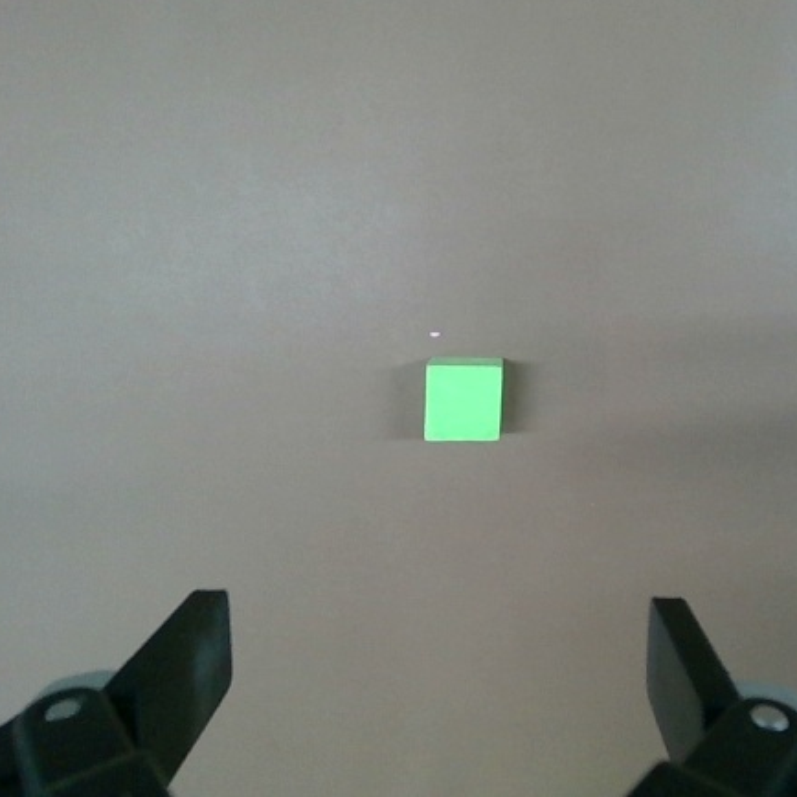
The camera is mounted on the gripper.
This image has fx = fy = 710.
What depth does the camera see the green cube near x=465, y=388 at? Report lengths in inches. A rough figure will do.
Roughly 22 in.
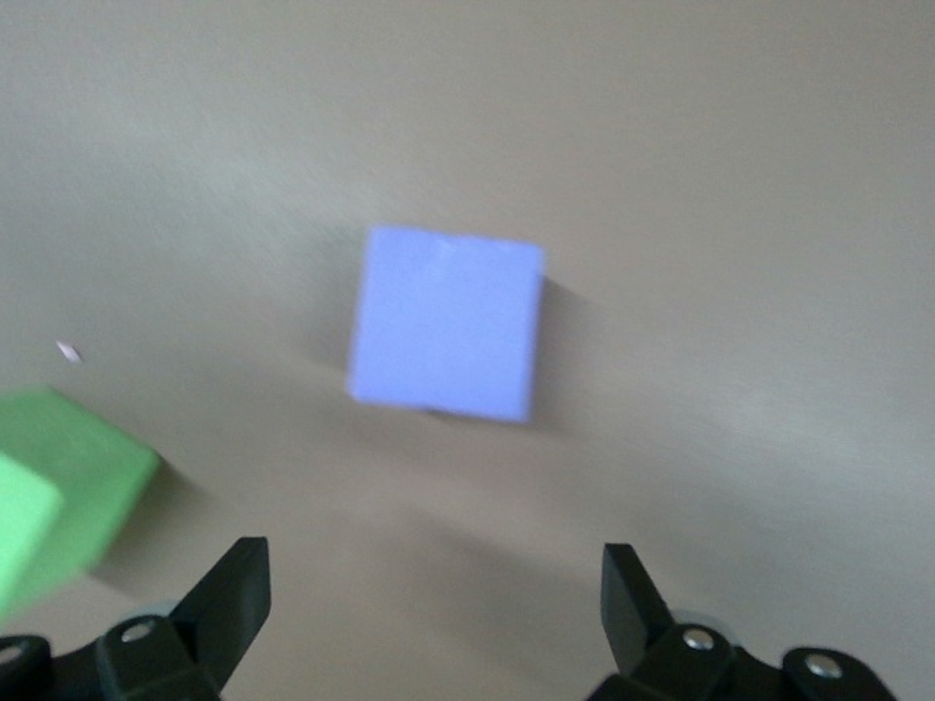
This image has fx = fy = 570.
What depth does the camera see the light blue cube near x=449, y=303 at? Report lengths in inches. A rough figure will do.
Roughly 8 in.
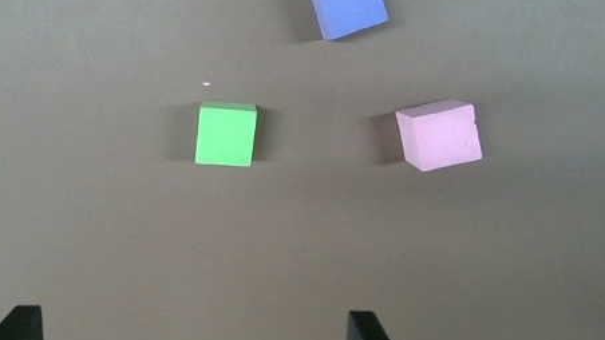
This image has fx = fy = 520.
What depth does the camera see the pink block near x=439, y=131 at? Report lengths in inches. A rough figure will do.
Roughly 21 in.
